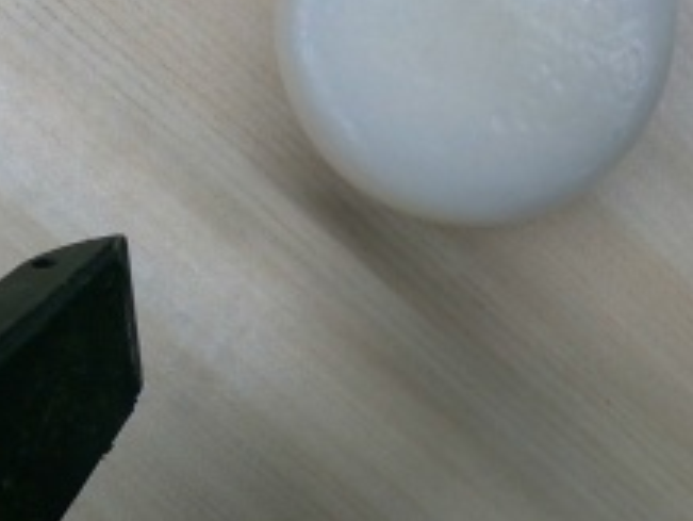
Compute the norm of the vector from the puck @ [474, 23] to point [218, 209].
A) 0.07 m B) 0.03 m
A

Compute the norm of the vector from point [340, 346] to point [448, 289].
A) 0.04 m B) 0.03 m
B

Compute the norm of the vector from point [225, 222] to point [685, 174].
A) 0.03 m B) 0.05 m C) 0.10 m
C

